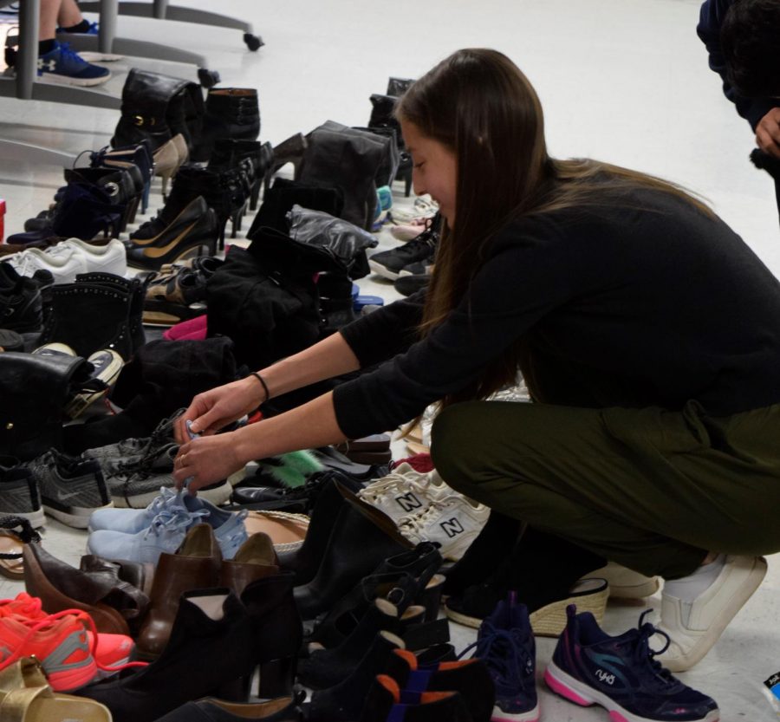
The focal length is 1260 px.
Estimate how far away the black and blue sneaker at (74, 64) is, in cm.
631.2
